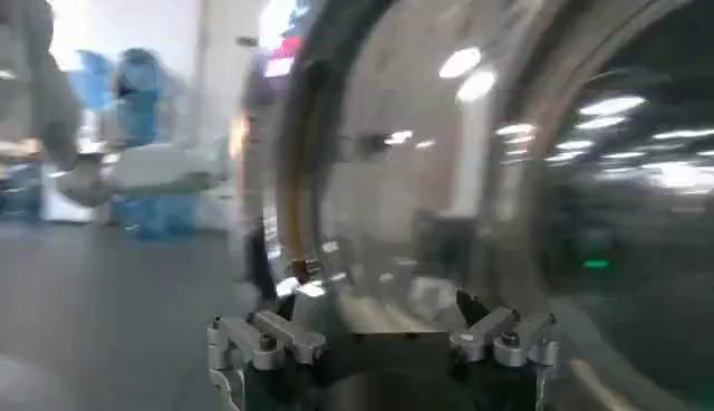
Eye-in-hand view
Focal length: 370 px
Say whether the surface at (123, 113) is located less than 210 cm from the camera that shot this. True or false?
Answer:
true
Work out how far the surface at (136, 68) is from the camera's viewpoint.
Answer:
120.4 cm
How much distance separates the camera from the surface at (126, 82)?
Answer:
119.6 cm
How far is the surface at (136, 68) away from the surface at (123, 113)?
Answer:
15.4 cm
